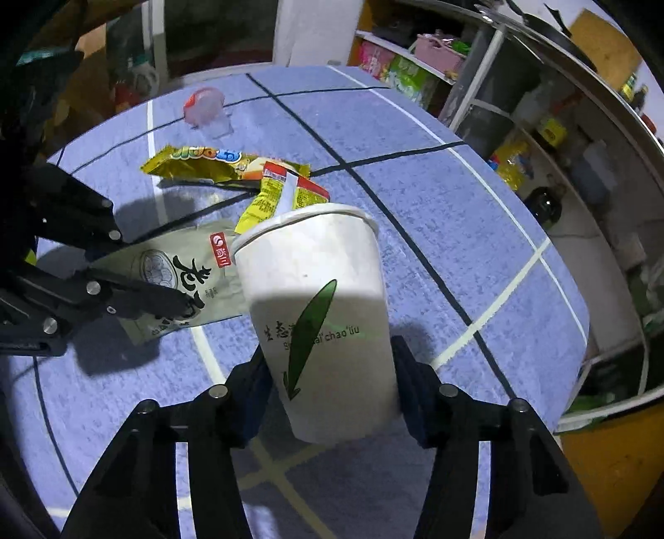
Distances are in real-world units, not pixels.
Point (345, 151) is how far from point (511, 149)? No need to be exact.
96 centimeters
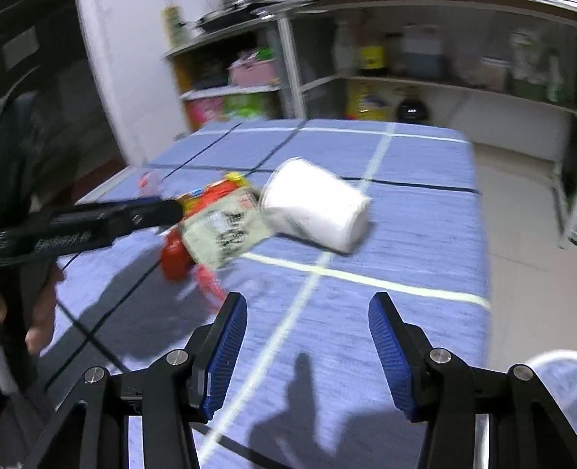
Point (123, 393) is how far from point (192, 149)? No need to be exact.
56 centimeters
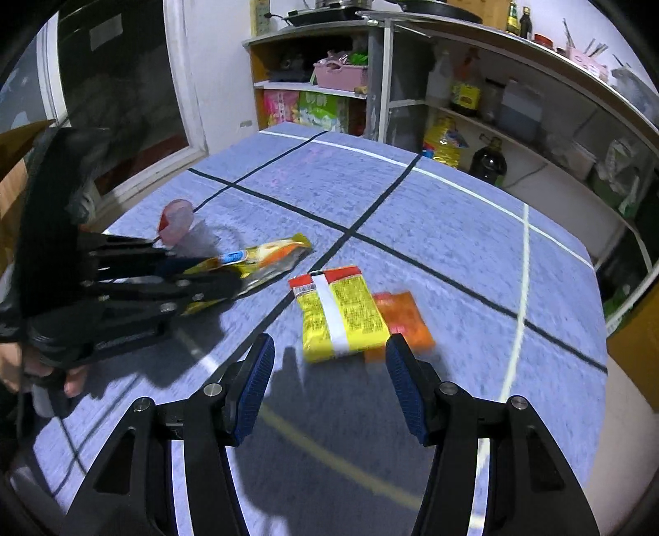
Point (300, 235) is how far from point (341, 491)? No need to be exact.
18 centimeters
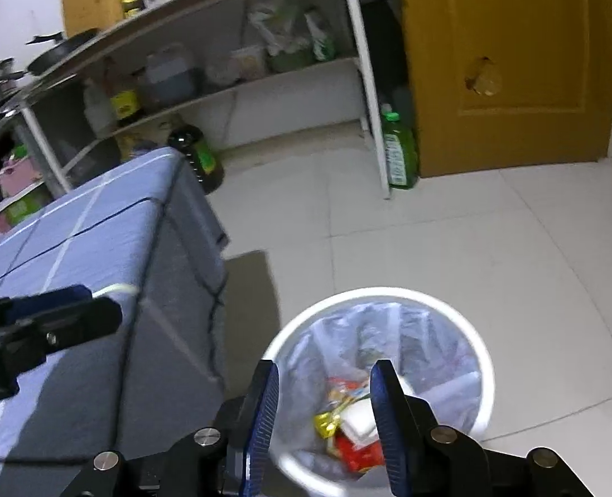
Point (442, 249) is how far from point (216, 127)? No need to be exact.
99 centimeters
